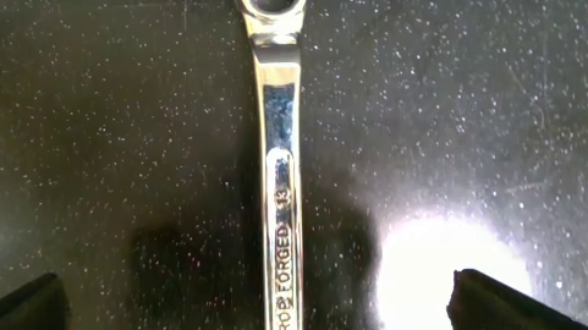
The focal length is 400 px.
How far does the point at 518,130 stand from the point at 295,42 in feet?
0.257

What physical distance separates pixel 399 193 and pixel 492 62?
5.3 cm

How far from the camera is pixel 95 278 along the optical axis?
0.404ft

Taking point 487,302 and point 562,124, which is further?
point 562,124

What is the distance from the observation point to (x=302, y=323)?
12.8 cm

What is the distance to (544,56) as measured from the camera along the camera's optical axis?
13.9 centimetres

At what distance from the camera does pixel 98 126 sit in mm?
125

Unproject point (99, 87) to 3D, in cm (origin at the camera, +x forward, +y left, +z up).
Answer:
(12.5, 6.5, 2.6)

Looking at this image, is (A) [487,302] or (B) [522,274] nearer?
(A) [487,302]

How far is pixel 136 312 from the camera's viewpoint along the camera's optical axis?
0.124 metres

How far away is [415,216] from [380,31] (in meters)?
0.062

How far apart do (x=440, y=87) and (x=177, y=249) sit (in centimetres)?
10.1

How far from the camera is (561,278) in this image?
13.7cm

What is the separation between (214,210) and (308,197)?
0.031 metres

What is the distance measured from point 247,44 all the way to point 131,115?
0.045 m

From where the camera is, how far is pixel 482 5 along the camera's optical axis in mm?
137

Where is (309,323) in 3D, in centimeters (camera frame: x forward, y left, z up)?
(13.0, -0.5, -5.1)

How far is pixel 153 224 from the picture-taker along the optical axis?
125 mm

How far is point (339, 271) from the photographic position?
0.430ft

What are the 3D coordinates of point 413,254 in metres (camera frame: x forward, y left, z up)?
(0.133, -0.038, -0.029)

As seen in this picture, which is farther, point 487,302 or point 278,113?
point 278,113
